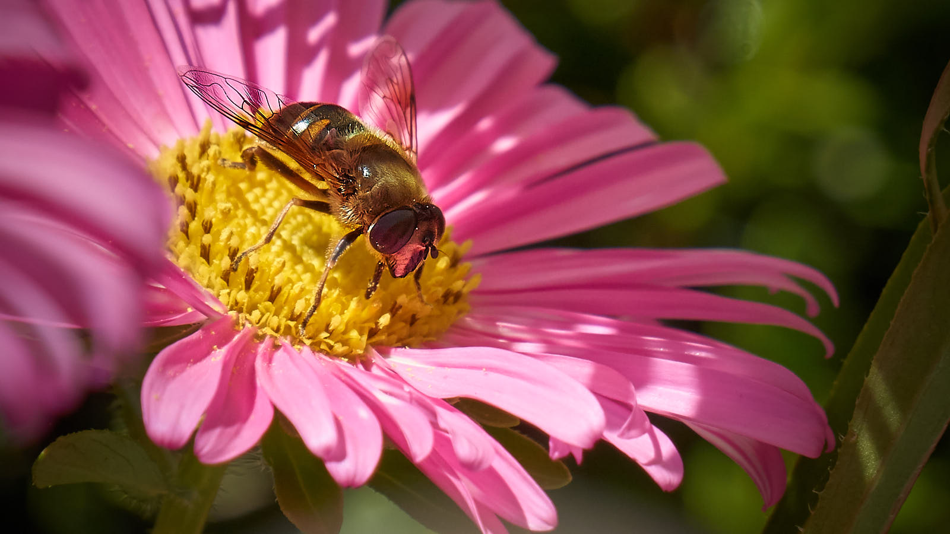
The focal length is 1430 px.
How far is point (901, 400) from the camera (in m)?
0.061
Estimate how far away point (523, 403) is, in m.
0.067
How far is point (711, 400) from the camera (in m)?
0.070
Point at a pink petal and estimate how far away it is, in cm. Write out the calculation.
Pixel: (679, 376)
Endpoints: (463, 319), (827, 428)
Span in the image = sqrt((827 - 463)**2 + (428 - 319)**2) = 380 px
Physical span ~ 1.9 cm
Depth = focal length * physical span / span in the image = 1430 * 1.9 / 380 = 7.2 cm
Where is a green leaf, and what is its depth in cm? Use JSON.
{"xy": [99, 463], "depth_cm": 6.2}
